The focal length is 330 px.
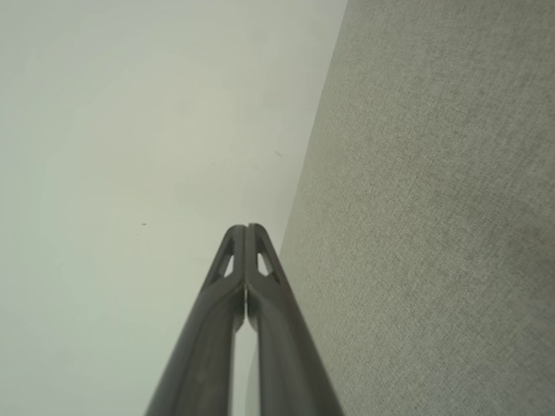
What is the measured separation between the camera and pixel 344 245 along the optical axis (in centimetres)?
29.5

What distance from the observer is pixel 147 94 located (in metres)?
0.54

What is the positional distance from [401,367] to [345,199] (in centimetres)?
15.5

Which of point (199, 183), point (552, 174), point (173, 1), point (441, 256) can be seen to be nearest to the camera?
point (552, 174)

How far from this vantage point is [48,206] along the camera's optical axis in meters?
0.55

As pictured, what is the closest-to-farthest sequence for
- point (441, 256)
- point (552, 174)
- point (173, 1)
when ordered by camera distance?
point (552, 174), point (441, 256), point (173, 1)

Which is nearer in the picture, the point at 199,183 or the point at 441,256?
the point at 441,256

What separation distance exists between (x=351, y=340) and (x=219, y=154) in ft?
1.41

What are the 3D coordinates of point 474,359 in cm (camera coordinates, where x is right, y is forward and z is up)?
(9.6, 15.8, -7.4)

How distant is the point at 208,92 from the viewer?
1.810 feet

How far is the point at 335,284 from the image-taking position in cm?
30.1

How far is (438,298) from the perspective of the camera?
184 millimetres

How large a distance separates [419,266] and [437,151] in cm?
7.0

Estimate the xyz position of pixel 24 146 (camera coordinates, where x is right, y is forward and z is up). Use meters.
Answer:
(-0.416, 0.510, 0.102)

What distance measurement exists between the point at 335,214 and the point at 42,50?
507 mm

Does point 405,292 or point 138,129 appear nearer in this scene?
point 405,292

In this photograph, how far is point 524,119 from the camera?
15.3cm

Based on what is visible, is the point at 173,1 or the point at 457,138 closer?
the point at 457,138

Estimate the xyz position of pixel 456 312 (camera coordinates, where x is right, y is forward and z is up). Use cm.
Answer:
(9.3, 17.2, -5.5)

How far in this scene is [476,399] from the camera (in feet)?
0.51

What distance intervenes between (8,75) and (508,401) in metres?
0.67

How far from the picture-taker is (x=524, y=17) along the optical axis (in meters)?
0.16

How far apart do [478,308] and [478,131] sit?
0.09 meters
